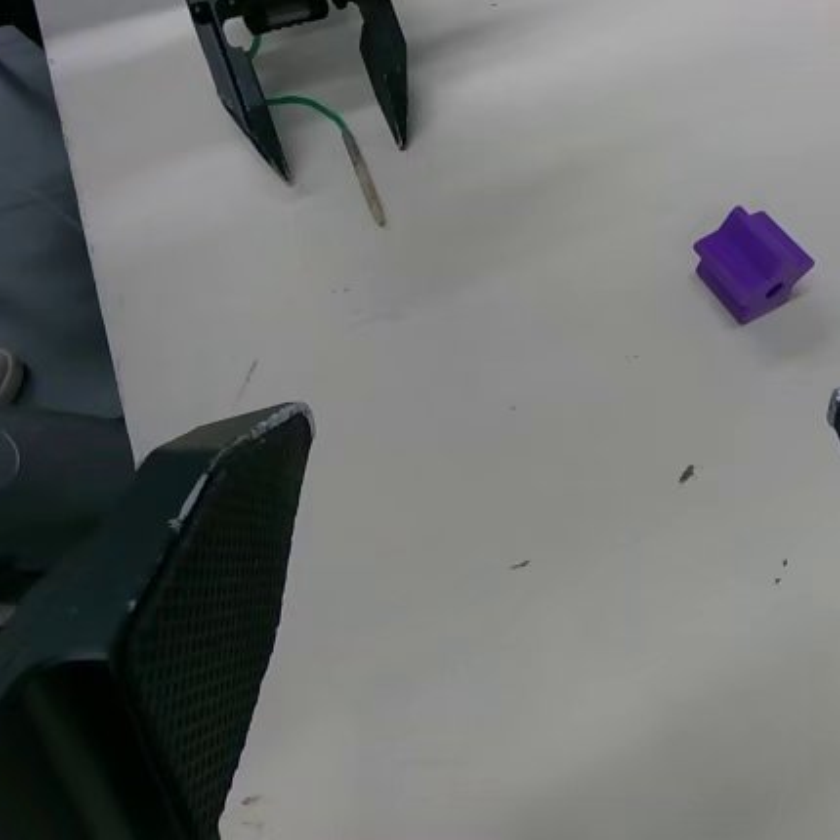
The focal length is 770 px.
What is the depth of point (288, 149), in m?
0.33
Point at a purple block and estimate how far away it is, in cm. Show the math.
Location: (753, 264)
Edge pixels: (719, 228), (784, 301)
Size in the image = √((784 - 719)² + (301 - 228)²) = 98 px
Real size ≈ 3.6 cm
Distance = focal length · real size / size in the image = 770 · 3.6 / 98 = 28.3 cm
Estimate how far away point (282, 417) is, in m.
0.09
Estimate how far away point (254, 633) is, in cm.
8.0
